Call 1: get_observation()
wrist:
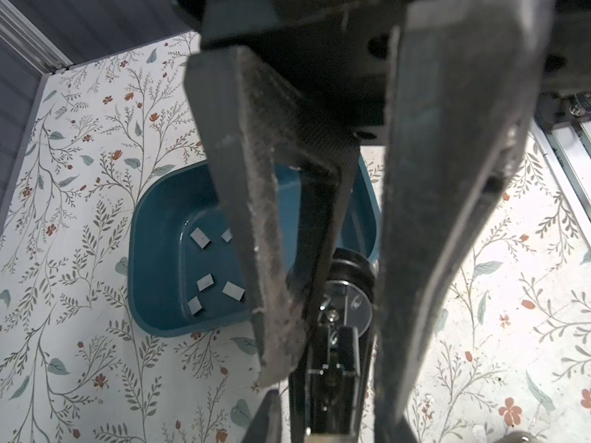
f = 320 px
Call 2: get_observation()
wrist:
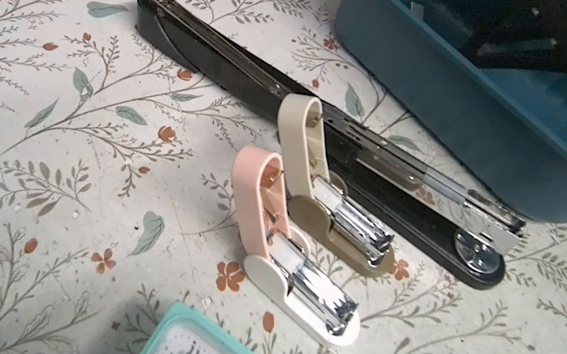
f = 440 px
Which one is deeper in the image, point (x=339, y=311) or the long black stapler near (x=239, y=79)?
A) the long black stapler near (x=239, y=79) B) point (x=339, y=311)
A
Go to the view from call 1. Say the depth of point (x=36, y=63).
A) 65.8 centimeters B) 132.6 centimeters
A
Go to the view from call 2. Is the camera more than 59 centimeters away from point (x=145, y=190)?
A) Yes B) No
B
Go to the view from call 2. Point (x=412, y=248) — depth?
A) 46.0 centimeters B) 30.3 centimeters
B
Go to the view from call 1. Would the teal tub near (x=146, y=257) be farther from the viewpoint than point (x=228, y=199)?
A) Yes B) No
A
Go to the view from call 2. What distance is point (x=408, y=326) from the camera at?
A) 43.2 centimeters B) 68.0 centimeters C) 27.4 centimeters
C
